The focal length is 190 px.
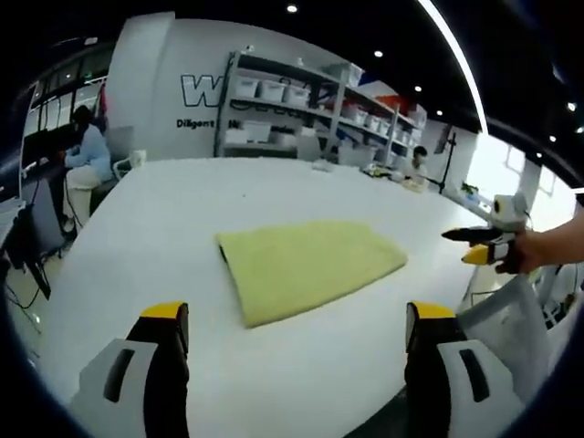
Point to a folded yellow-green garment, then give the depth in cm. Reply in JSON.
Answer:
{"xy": [306, 260], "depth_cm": 34.7}

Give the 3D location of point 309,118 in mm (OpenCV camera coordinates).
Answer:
(228, -1644, 2883)

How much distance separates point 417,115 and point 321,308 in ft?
17.512

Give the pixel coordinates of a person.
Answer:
[88, 160]

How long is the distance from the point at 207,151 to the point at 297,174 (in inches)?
78.94

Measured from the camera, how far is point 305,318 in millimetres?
234

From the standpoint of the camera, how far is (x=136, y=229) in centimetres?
31.2

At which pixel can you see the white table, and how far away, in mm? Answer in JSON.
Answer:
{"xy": [155, 229], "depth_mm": 333}

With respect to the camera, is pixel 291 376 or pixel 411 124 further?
pixel 411 124

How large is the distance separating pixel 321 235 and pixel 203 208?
301mm

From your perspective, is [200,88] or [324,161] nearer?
[324,161]

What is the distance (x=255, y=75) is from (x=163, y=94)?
1276mm

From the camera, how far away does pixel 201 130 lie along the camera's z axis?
217.0 cm

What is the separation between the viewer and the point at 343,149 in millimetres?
1572

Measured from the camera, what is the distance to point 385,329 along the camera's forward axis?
0.737 ft

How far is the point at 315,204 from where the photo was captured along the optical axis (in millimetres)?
604

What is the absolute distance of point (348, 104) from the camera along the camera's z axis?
3.058 meters

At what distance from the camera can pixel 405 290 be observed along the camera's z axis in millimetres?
306

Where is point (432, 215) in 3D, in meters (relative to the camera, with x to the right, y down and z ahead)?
(0.671, -0.012, 0.785)

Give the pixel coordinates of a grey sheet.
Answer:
[507, 328]

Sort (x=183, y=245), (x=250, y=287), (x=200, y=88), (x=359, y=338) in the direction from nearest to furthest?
1. (x=359, y=338)
2. (x=250, y=287)
3. (x=183, y=245)
4. (x=200, y=88)
